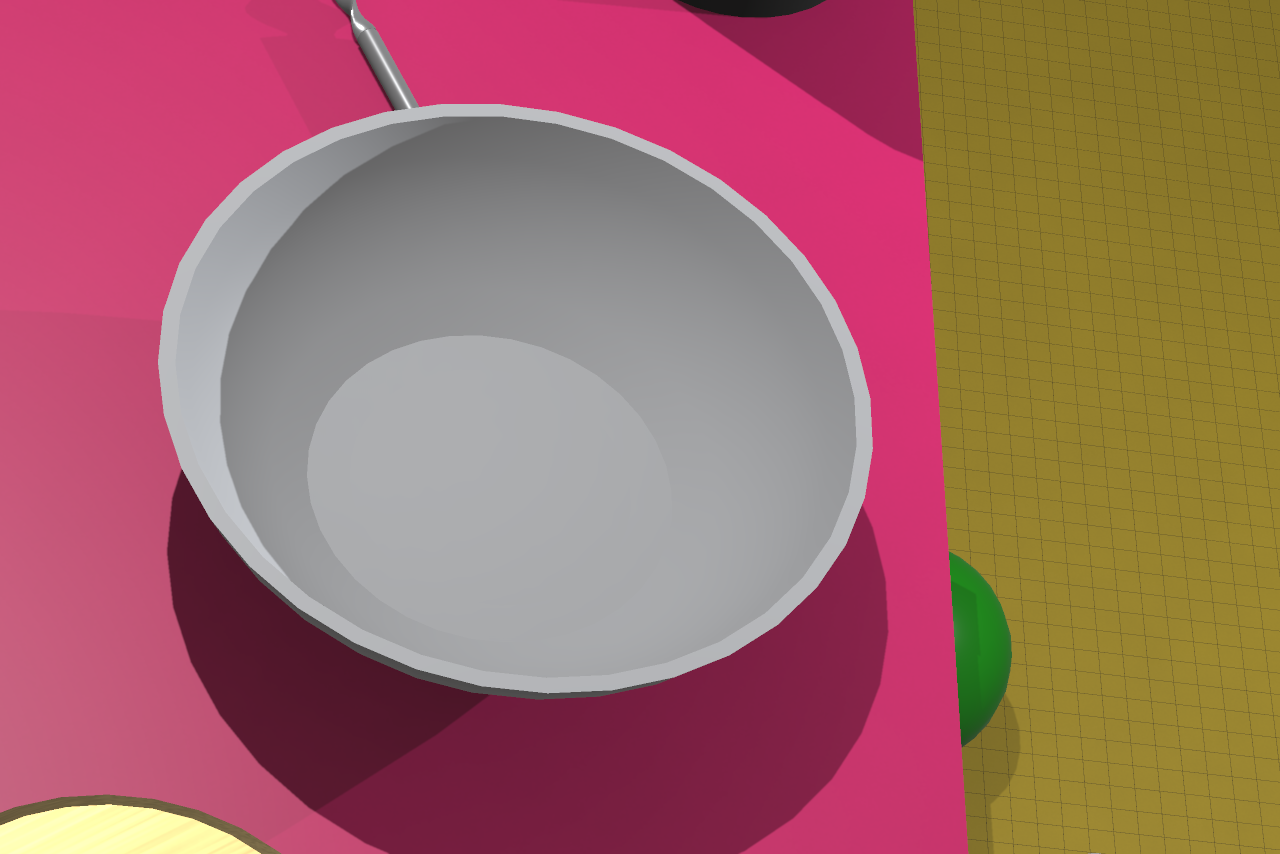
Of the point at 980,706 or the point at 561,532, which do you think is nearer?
the point at 561,532

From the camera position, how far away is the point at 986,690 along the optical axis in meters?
1.042

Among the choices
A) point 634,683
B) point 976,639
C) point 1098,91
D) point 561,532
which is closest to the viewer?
point 634,683

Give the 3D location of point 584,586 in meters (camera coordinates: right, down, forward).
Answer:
(-0.010, 0.029, 0.615)

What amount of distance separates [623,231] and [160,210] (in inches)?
3.53

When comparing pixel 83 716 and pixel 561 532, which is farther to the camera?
pixel 561 532

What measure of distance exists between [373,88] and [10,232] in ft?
0.271

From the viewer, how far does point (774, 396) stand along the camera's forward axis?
628 mm

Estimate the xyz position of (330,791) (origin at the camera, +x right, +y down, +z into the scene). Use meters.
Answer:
(-0.054, 0.063, 0.585)

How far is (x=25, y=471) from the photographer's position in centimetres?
61.0

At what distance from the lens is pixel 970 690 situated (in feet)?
3.400

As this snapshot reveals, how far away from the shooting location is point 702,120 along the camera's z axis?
2.272 ft

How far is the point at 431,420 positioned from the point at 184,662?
0.069 metres

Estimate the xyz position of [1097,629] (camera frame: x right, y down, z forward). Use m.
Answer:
(0.153, 0.068, 1.131)

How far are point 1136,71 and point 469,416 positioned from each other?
703 mm

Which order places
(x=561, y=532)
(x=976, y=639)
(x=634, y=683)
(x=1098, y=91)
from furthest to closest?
(x=1098, y=91)
(x=976, y=639)
(x=561, y=532)
(x=634, y=683)

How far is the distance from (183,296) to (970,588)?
0.492m

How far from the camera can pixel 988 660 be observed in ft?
3.412

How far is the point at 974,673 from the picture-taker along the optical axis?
1.036m

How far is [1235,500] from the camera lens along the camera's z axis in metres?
1.175

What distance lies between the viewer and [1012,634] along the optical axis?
112.2 centimetres

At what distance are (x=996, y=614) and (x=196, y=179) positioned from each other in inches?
17.77

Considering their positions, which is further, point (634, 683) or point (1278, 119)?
point (1278, 119)
